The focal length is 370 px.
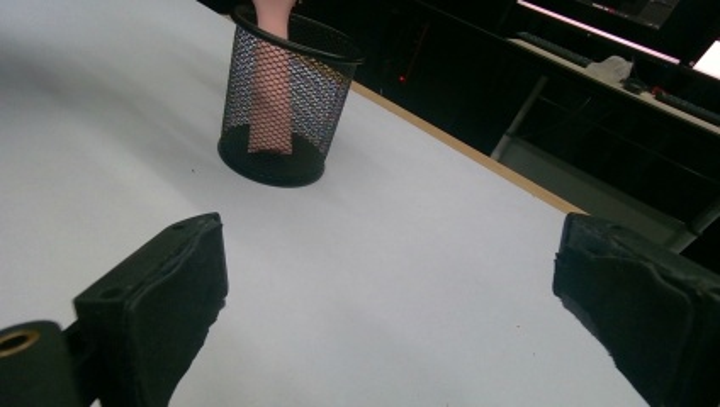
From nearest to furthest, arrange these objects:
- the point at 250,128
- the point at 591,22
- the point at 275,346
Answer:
the point at 275,346 < the point at 250,128 < the point at 591,22

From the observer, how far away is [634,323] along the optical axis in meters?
0.07

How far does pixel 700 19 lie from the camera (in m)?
1.20

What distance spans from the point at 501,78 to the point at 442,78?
10.97 inches

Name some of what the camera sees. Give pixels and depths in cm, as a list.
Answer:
- cup [284,105]: 23.3 cm

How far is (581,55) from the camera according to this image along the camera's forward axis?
4.569 ft

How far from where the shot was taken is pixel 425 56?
5.849 feet

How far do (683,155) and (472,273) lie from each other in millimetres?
1628

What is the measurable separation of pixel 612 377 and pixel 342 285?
17.2 centimetres

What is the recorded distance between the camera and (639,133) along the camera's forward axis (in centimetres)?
145.0

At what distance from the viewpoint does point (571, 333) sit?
241mm

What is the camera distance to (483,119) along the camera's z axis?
5.518 ft

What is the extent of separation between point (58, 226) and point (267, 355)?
0.12m

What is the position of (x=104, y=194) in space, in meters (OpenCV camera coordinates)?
(-0.143, -0.005, 0.207)

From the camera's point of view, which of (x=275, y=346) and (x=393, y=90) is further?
(x=393, y=90)

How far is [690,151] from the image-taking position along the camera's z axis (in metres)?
1.37

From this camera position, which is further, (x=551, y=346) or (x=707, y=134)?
(x=707, y=134)

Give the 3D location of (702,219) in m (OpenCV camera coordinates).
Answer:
(1.264, 0.060, 1.352)
